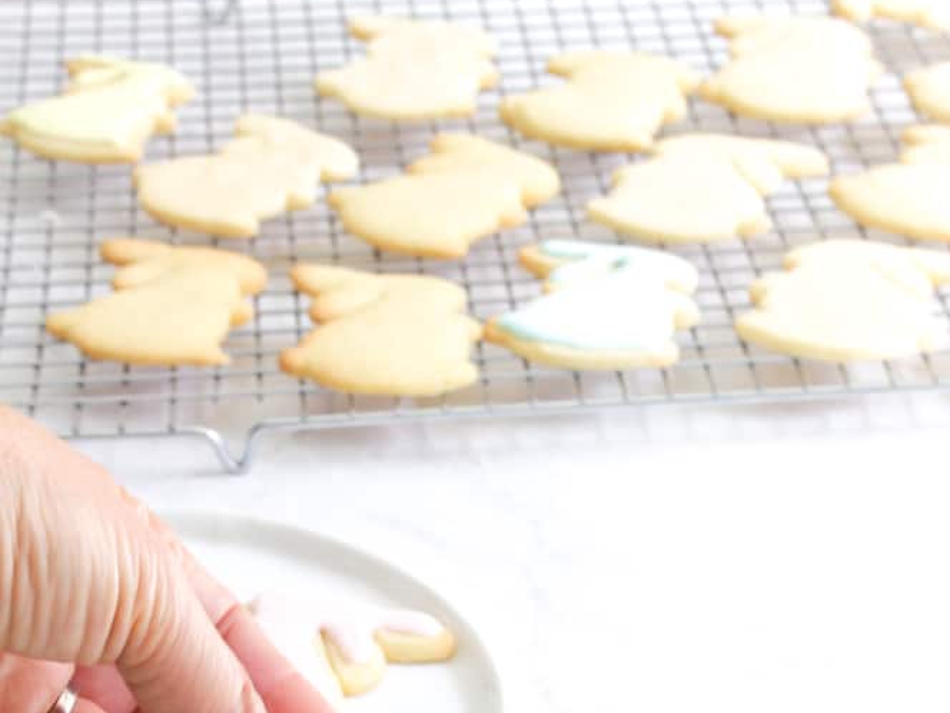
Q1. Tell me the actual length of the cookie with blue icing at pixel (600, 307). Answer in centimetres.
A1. around 6.6 cm

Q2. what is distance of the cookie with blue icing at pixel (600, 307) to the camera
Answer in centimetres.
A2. around 88.8 cm

